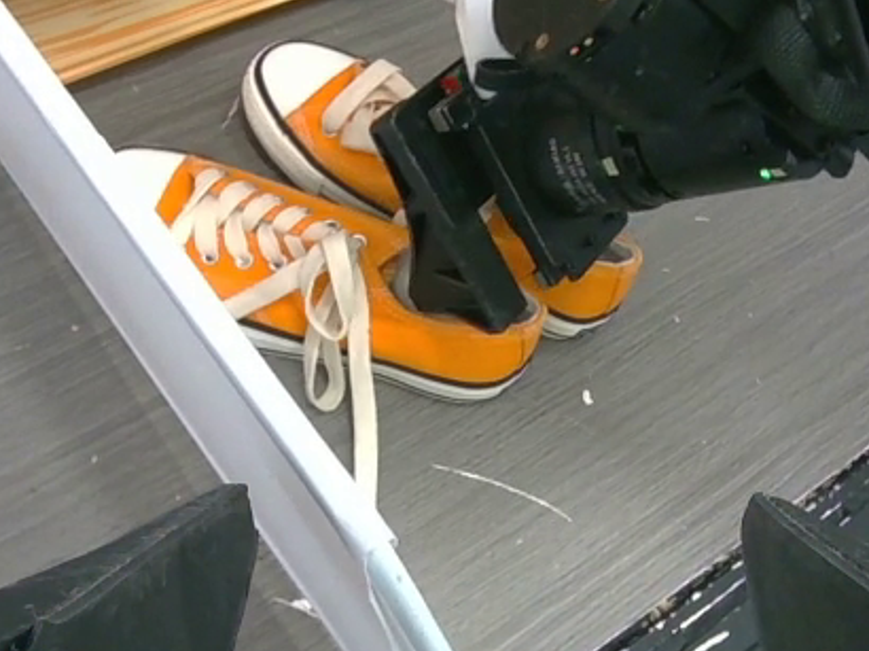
side-to-side offset of the orange shoe located at x=312, y=100 from fingertips -> Left 4.2 in.
How far do the arm's fingertips sit from the white sole located at x=473, y=391? -> 11.6 in.
